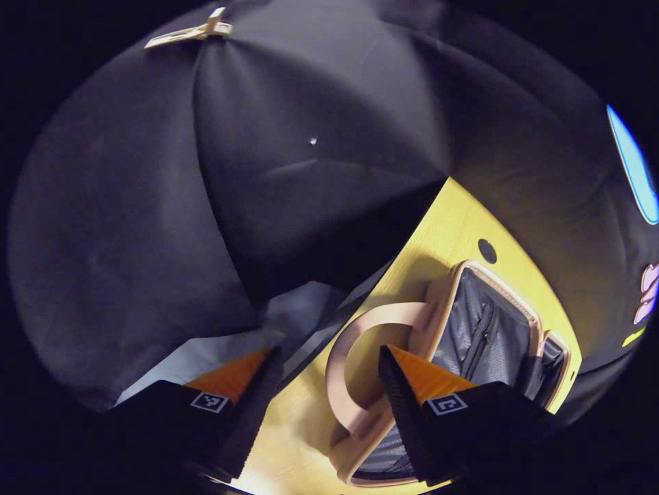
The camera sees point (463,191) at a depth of 0.394 m.
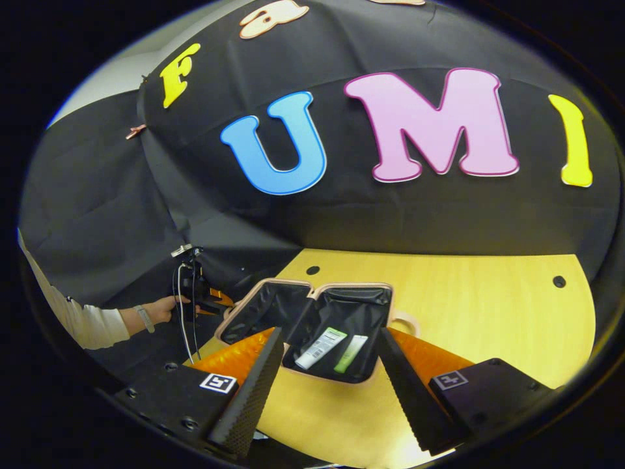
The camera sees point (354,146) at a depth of 0.459 m.
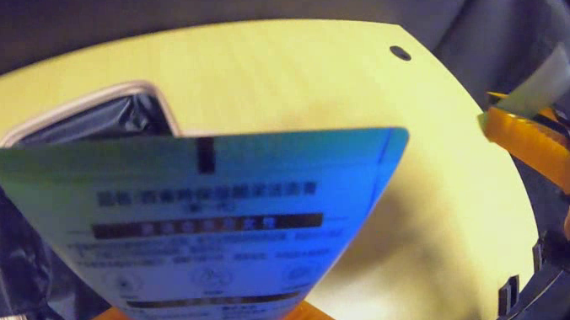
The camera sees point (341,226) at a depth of 0.050 m.
